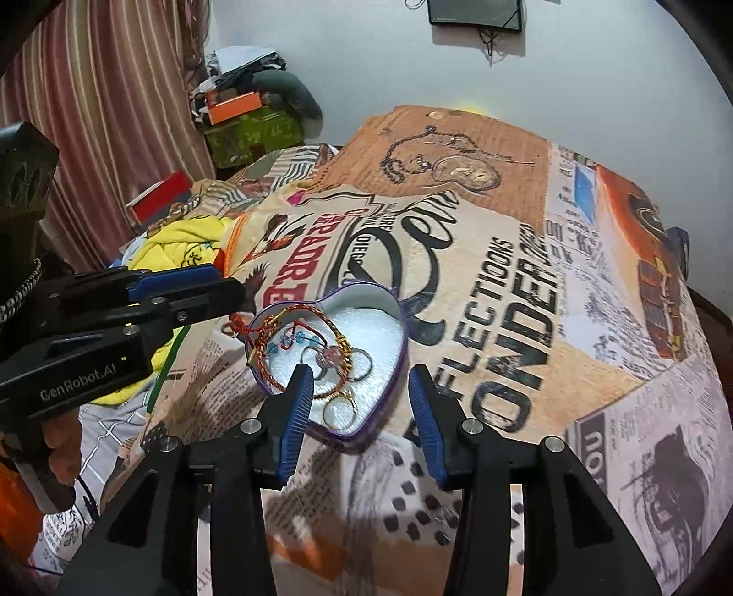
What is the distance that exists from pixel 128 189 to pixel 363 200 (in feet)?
5.343

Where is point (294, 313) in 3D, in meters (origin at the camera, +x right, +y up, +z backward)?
(-0.042, -0.007, -0.183)

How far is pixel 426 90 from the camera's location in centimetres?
103.3

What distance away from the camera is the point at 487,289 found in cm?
19.8

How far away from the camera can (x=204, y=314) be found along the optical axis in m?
0.117

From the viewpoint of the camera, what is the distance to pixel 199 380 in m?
0.202

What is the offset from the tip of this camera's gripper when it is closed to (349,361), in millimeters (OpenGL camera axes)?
(-6, 3, -33)

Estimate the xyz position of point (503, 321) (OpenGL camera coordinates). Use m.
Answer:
(0.103, -0.013, -0.181)

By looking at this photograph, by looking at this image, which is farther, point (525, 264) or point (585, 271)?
point (585, 271)

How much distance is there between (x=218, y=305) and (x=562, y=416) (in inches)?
8.48

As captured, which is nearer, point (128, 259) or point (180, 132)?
point (128, 259)

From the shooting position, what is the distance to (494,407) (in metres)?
0.155

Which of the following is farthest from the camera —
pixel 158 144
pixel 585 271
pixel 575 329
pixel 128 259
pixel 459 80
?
pixel 158 144

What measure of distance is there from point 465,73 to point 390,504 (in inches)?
56.32

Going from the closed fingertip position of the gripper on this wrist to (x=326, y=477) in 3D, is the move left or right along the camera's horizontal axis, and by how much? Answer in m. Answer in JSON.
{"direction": "left", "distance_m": 0.019}

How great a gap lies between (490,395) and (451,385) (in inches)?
1.06

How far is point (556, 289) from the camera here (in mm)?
196

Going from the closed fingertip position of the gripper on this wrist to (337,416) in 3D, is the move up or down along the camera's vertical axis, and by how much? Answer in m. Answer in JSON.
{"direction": "down", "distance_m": 0.023}

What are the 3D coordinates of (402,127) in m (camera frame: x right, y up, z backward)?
(0.096, 0.375, -0.514)

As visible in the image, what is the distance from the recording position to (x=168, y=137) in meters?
1.211

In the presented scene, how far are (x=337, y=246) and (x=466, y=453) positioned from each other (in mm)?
212

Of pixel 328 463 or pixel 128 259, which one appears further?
pixel 128 259

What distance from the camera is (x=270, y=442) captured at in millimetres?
73

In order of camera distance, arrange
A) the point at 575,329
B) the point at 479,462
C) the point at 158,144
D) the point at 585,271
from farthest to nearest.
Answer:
the point at 158,144
the point at 585,271
the point at 575,329
the point at 479,462

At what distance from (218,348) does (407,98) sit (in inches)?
55.81

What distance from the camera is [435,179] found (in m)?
0.453

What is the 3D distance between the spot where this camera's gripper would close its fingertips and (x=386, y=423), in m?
0.050
